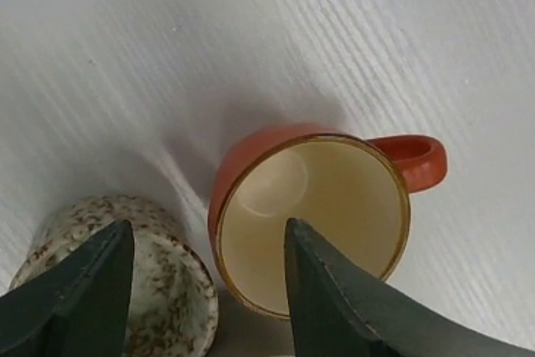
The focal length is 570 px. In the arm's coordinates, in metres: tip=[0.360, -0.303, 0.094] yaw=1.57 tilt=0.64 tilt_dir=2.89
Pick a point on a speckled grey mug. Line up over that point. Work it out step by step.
Speckled grey mug: at (174, 300)
Where the gripper would land: (174, 164)
Gap right in the picture ≈ -0.002 m
Gap up in the picture ≈ -0.056 m
Picture right, in the arm's axes = (cos(yaw), sin(yaw)) = (cos(1.57), sin(1.57)) = (0.001, 1.000)
Picture up, in the arm's axes = (-sin(yaw), cos(yaw)) = (-1.000, 0.001)
Move = gap right × picture right + gap up × picture up = -0.002 × (0.001, 1.000) + (-0.056) × (-1.000, 0.001) = (0.056, -0.002) m
Goal = tip + move = (0.360, -0.303) + (0.056, -0.002) = (0.416, -0.305) m
Length of the move = √(0.056² + (-0.002)²) = 0.056 m
Lined up before the move (within 0.02 m)? 0.056 ≥ 0.02, so no
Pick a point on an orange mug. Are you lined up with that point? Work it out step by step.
Orange mug: at (317, 174)
Where the gripper would land: (174, 164)
Gap right in the picture ≈ 0.051 m
Gap up in the picture ≈ -0.002 m
Picture right, in the arm's axes = (cos(yaw), sin(yaw)) = (cos(1.57), sin(1.57)) = (0.001, 1.000)
Picture up, in the arm's axes = (-sin(yaw), cos(yaw)) = (-1.000, 0.001)
Move = gap right × picture right + gap up × picture up = 0.051 × (0.001, 1.000) + (-0.002) × (-1.000, 0.001) = (0.002, 0.051) m
Goal = tip + move = (0.360, -0.303) + (0.002, 0.051) = (0.362, -0.252) m
Length of the move = √(0.002² + 0.051²) = 0.051 m
Lined up (within 0.02 m)? 0.051 ≥ 0.02, so no
